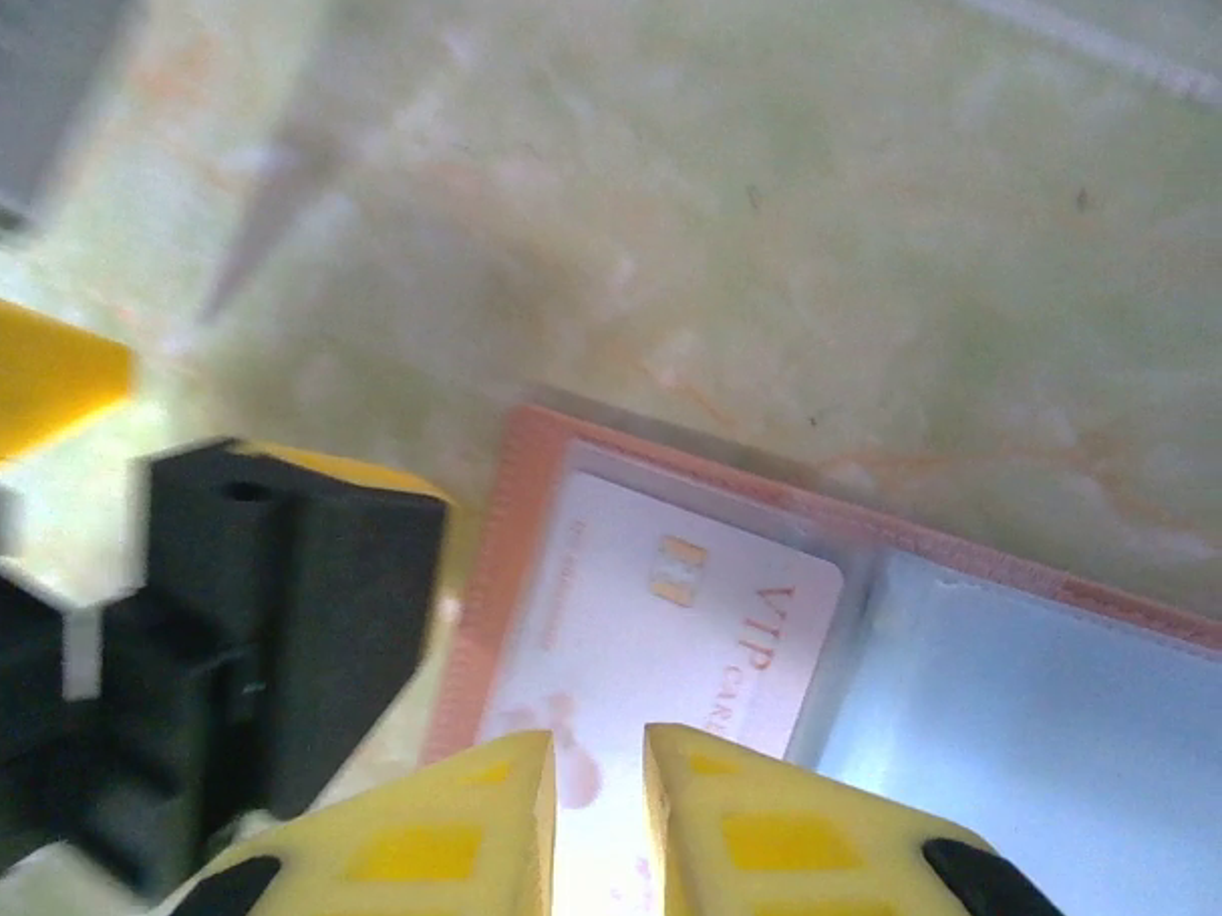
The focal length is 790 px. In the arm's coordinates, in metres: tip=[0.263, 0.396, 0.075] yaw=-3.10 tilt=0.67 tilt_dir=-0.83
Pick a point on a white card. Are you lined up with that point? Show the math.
White card: at (669, 617)
Where the gripper would land if lowered vertically: (726, 678)
Offset right in the image ≈ -0.010 m
Offset up in the image ≈ 0.010 m
Image right, in the arm's axes = (cos(yaw), sin(yaw)) = (cos(-3.10), sin(-3.10)) = (-0.999, -0.042)
Image up, in the arm's axes = (-sin(yaw), cos(yaw)) = (0.042, -0.999)
Move = offset right × image right + offset up × image up = -0.010 × (-0.999, -0.042) + 0.010 × (0.042, -0.999) = (0.010, -0.010) m
Goal = tip + move = (0.263, 0.396) + (0.010, -0.010) = (0.273, 0.386) m
Length of the move = √(0.010² + (-0.010)²) = 0.014 m
Lined up (within 0.02 m)? 0.014 < 0.02, so yes
